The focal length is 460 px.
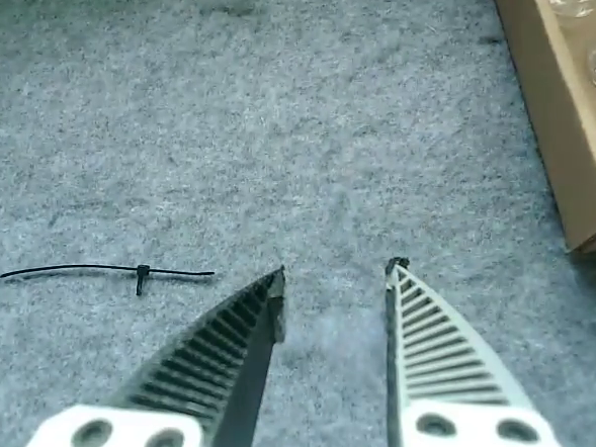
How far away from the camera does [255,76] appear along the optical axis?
0.786 feet

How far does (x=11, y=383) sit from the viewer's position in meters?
0.21

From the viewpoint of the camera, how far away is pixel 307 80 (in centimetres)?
23.3

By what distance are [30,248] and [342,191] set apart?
158mm

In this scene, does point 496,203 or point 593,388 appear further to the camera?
point 496,203

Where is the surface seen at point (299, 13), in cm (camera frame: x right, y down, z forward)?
(0.1, -11.4, 24.8)

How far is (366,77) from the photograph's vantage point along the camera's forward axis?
227 mm

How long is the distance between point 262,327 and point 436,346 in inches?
1.70

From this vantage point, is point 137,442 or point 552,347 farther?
point 552,347

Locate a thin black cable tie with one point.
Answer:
(143,270)

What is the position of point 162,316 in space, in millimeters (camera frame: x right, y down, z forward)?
(-61, 41, 206)

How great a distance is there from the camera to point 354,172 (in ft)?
0.69

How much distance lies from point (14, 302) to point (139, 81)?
131mm

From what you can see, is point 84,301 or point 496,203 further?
point 84,301

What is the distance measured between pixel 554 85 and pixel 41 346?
24.4 centimetres

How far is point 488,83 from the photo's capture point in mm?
214

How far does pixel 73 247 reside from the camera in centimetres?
22.6

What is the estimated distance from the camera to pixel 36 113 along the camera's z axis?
0.850 feet
